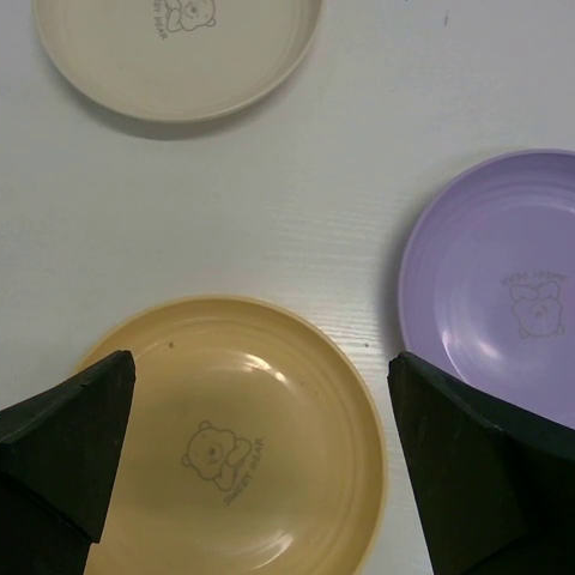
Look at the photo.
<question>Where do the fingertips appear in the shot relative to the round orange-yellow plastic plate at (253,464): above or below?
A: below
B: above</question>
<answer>B</answer>
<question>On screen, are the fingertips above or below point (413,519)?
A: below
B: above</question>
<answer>B</answer>
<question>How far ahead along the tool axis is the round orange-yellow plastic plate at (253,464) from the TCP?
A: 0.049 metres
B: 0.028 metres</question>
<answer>B</answer>
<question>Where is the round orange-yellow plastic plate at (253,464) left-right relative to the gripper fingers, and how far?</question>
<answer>left by 0.006 metres</answer>
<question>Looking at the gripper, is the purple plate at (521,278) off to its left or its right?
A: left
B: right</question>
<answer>B</answer>
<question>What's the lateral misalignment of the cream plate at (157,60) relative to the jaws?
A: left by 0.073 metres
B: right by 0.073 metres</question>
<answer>A</answer>
